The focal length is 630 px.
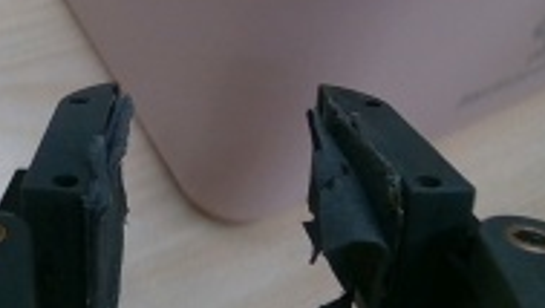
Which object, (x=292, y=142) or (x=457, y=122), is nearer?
(x=292, y=142)

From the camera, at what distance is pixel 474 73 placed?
0.188 m

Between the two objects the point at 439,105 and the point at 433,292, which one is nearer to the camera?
the point at 433,292

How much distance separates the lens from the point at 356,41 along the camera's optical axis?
116 mm

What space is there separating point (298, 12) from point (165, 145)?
0.076 metres

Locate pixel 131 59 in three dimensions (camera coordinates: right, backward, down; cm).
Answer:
(-4.3, -18.5, -2.9)

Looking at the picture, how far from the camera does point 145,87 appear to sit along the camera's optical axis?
0.601ft

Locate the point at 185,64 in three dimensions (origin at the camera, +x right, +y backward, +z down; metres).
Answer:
(-0.022, -0.157, -0.023)

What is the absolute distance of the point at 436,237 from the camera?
8.2 cm

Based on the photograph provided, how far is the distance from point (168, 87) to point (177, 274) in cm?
5.3

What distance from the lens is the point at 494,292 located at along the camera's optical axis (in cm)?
7.2

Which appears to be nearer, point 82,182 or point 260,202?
point 82,182

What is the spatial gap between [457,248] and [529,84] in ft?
0.559

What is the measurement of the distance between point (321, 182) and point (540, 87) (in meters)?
0.185

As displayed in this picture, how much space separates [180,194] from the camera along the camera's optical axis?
0.191 meters

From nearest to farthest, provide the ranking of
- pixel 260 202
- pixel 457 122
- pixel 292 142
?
pixel 292 142 → pixel 260 202 → pixel 457 122

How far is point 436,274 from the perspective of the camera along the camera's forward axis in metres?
0.083

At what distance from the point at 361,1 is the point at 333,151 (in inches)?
1.45

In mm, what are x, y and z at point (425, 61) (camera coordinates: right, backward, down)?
(34, -151, -22)

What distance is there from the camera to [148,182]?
0.190 metres

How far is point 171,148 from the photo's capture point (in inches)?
7.23

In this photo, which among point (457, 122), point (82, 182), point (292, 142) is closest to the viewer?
point (82, 182)

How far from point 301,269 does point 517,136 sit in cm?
10.5
